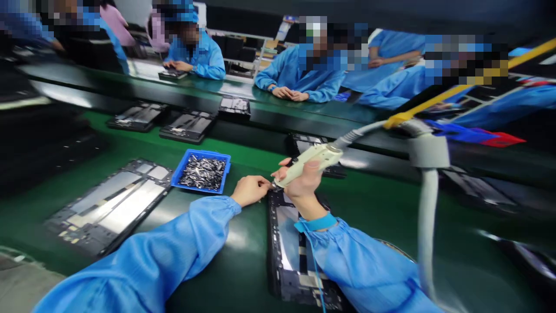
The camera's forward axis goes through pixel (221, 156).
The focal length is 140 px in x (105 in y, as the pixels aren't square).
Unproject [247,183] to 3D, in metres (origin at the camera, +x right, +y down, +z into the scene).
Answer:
(0.061, 0.082, 0.316)

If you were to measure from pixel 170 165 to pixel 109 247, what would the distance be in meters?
0.24

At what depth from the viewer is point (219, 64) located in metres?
1.01

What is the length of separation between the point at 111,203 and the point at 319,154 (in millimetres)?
424

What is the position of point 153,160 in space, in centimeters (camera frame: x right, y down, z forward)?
(-19.9, 1.5, 40.5)

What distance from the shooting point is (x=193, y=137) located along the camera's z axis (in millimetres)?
524

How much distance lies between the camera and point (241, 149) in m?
0.53

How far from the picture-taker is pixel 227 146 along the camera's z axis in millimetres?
525

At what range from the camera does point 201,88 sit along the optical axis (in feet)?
3.73

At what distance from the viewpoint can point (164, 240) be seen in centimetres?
21.1

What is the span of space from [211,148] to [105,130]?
15.15 inches

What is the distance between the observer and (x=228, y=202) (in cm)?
27.0

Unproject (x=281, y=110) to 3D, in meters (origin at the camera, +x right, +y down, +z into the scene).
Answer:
(0.431, -0.439, 0.987)

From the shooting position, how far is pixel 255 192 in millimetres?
303

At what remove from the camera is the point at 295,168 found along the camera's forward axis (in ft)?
0.82

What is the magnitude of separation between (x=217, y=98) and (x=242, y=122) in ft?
0.87

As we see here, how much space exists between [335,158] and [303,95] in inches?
37.72

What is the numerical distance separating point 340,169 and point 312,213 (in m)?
0.34
